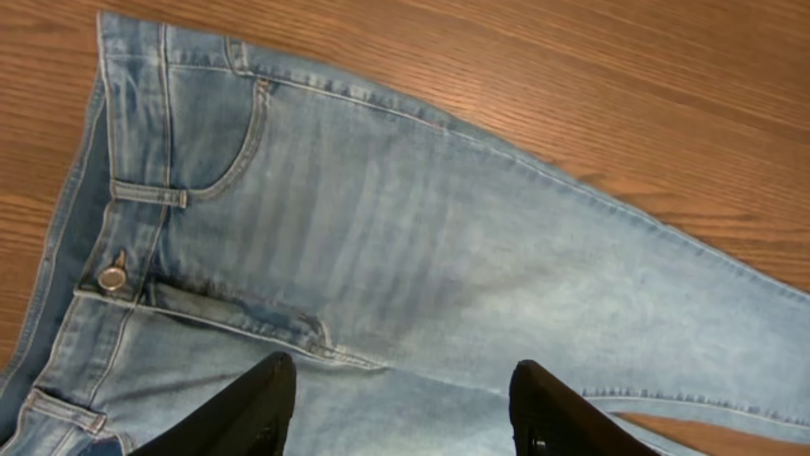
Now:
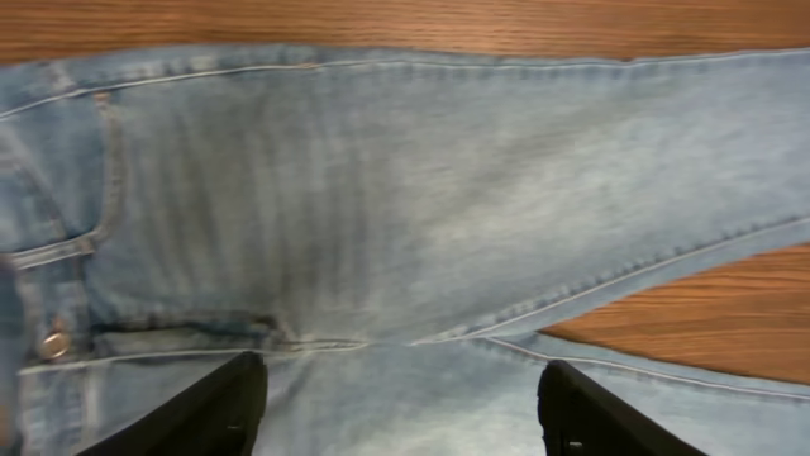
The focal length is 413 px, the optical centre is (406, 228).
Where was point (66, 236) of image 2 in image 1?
[170, 185]
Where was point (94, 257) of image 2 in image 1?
[183, 213]
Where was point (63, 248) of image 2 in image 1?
[162, 195]
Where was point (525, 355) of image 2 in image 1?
hidden
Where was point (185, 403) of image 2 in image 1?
on the gripper
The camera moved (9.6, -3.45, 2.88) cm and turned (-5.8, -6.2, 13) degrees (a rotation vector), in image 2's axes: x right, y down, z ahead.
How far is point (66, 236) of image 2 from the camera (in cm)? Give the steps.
In image 1: (170, 185)
Lens distortion: small
Without the rotation = (170, 185) rotated by (5.8, 6.2, -13) degrees = (216, 193)
Parallax in x = 216 − 66 = 150 px
Pixels from centre = 216 − 406 = -190 px
Depth = (focal length × move right − pixels from centre × move ahead) / parallax = (413 × 9.6 − (-190) × 2.88) / 150 = (3964.8 − (-547.2)) / 150 = 4512 / 150 = 30.1 cm
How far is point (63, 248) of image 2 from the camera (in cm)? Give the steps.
In image 1: (162, 195)
Lens distortion: small
Without the rotation = (162, 195) rotated by (5.8, 6.2, -13) degrees = (212, 204)
Parallax in x = 212 − 63 = 149 px
Pixels from centre = 212 − 406 = -194 px
Depth = (focal length × move right − pixels from centre × move ahead) / parallax = (413 × 9.6 − (-194) × 2.88) / 149 = (3964.8 − (-558.72)) / 149 = 4523.52 / 149 = 30.4 cm
